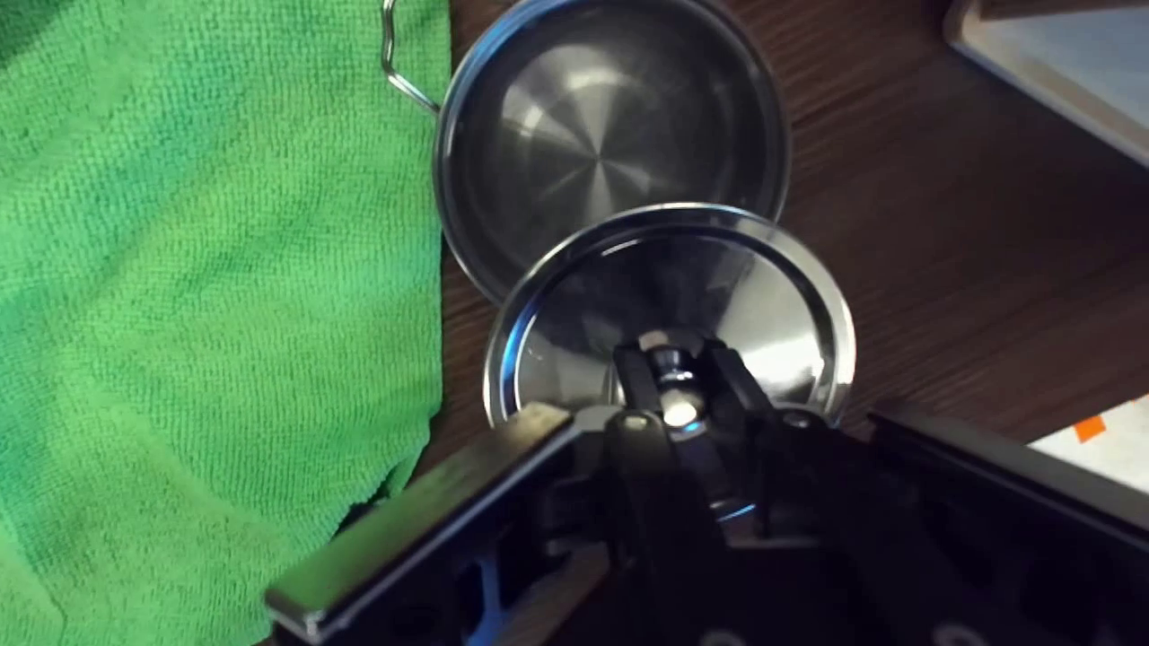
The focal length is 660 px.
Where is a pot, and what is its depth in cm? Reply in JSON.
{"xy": [608, 113], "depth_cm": 19.9}
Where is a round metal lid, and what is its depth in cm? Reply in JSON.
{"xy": [696, 267], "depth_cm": 17.3}
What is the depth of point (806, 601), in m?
0.086
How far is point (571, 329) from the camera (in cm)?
17.6
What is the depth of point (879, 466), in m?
0.121
